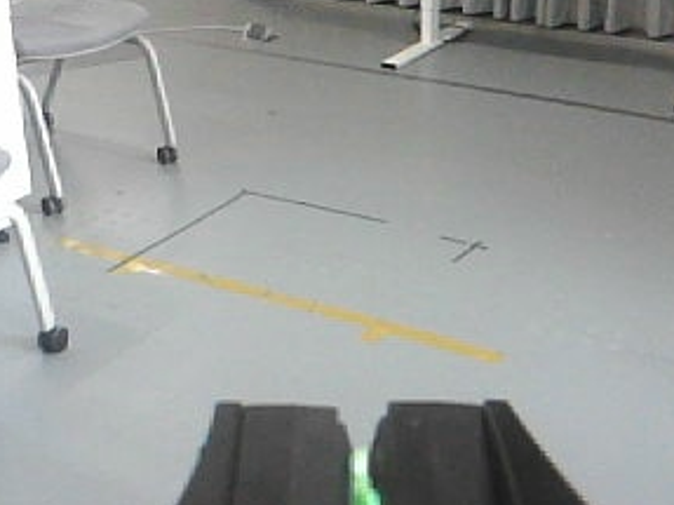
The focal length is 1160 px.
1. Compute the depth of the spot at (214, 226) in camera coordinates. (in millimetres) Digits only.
2755
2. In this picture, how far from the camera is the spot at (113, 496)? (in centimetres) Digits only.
182.6
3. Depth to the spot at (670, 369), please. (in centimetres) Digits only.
215.5
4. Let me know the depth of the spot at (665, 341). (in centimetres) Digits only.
224.4
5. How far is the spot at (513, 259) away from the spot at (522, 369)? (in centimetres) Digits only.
48.0
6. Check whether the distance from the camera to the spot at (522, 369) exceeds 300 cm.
No.
